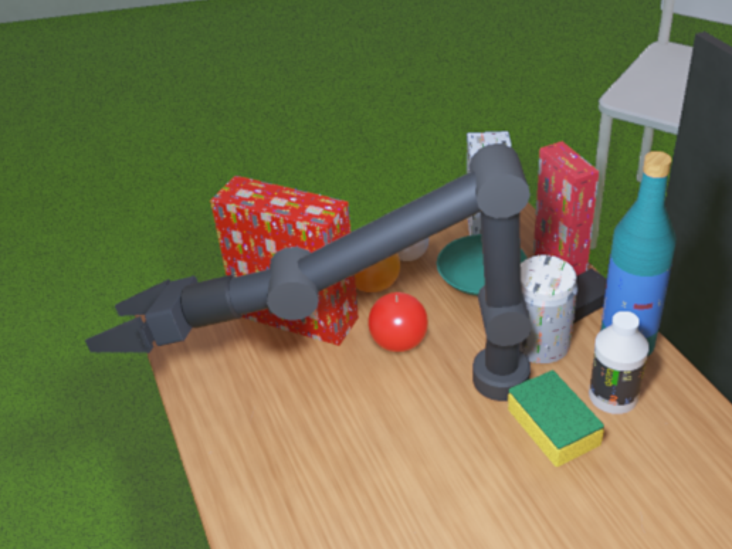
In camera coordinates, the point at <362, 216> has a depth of 2635 mm.
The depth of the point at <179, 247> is 2575 mm.
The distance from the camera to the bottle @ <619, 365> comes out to 1062 mm.
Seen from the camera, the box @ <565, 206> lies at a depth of 1232 mm.
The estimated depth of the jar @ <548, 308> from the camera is 1118 mm.
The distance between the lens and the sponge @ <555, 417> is 1070 mm.
